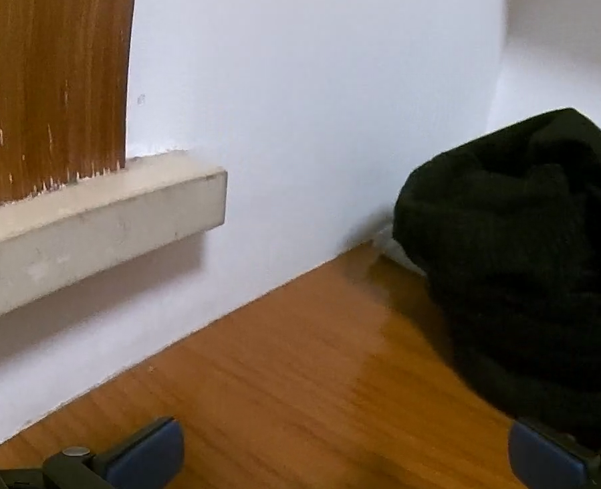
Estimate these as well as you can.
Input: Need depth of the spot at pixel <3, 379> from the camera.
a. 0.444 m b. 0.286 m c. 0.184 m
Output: c.
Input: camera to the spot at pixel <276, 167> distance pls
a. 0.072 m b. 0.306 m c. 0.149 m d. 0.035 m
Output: b.
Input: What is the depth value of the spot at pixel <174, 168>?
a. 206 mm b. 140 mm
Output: a.
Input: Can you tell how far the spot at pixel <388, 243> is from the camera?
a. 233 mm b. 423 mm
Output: b.
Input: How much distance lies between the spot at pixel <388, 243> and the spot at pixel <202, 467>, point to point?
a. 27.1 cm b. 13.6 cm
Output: a.
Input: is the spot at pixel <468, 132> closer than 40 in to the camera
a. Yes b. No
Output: a.
